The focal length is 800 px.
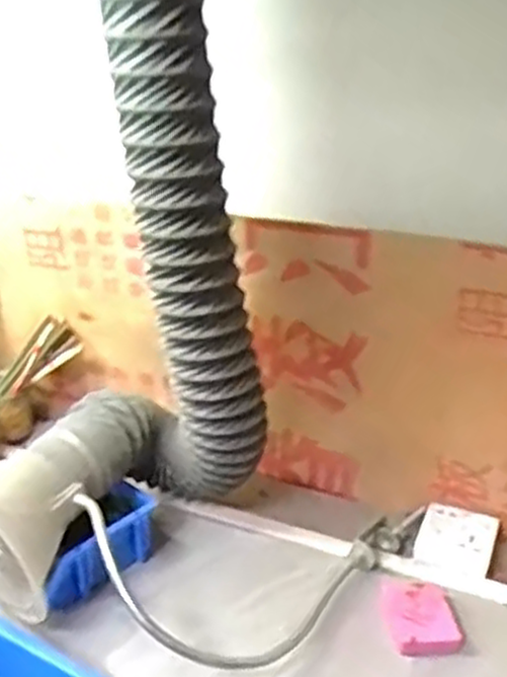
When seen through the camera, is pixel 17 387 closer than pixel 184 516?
No

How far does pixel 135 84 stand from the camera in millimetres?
772

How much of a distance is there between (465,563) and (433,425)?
0.173m

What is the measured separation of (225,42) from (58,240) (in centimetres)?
34.8

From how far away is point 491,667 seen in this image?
2.888 ft

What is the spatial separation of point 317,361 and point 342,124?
0.313 meters

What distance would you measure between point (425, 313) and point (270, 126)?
0.307m

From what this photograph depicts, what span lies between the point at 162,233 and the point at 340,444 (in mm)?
419

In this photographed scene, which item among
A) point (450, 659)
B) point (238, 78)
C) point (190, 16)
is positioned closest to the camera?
point (190, 16)

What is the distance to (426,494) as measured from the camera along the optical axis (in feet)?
3.514

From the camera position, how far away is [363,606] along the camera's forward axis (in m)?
0.930

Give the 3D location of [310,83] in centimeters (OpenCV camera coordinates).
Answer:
(6.9, -32.0, 104.6)

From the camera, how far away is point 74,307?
3.731 ft

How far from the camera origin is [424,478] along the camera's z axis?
3.497ft

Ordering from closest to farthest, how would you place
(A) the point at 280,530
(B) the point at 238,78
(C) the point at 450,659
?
(C) the point at 450,659 → (B) the point at 238,78 → (A) the point at 280,530

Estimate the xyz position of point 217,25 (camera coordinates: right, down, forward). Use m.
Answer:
(-0.044, -0.354, 0.937)

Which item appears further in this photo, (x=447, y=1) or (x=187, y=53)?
(x=447, y=1)

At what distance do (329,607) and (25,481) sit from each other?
385mm

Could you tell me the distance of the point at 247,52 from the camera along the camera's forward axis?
977 mm

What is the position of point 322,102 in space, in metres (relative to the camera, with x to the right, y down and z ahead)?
(0.086, -0.300, 1.064)

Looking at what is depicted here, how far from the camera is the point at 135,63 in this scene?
0.764m

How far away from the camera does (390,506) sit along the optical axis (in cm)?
110.3

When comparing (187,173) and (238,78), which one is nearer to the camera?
(187,173)
